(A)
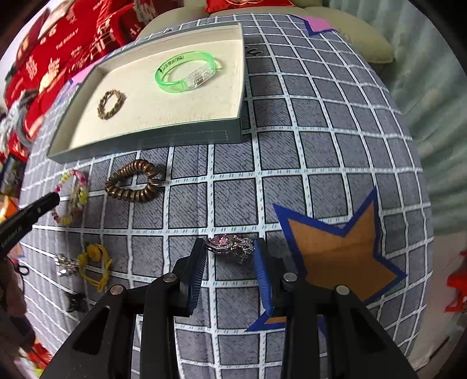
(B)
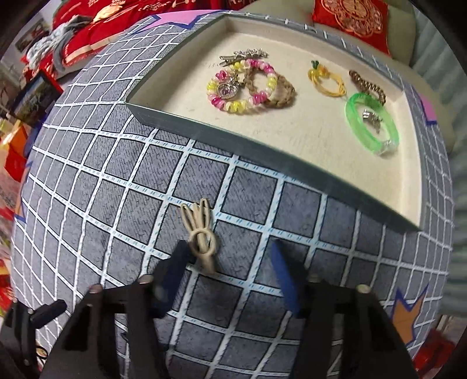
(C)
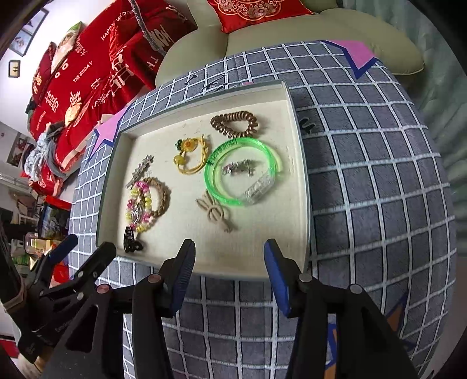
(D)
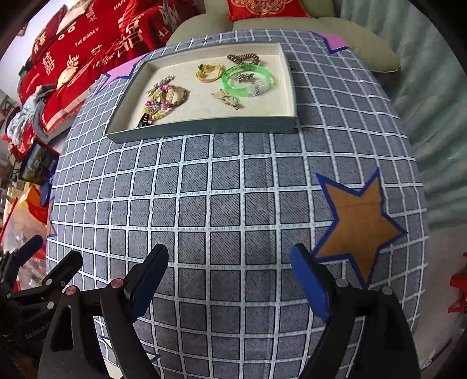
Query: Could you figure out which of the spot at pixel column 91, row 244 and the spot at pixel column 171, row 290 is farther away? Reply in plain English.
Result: It would be the spot at pixel column 91, row 244.
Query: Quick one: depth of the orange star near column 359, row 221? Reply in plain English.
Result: The depth is 17.4 cm.
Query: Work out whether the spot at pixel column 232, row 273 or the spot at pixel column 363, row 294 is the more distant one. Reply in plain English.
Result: The spot at pixel column 232, row 273, it's more distant.
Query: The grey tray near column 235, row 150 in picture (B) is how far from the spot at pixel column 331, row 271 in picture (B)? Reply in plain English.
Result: My estimate is 11.7 cm.
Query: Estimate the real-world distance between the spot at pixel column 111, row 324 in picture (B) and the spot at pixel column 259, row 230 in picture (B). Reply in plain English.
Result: ~10.6 cm
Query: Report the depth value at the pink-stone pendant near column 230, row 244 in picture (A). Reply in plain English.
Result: 12.5 cm, roughly.
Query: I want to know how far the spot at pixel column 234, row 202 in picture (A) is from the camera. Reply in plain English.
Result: It's 14.2 cm away.
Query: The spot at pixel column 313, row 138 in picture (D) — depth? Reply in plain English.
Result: Roughly 20.8 cm from the viewpoint.
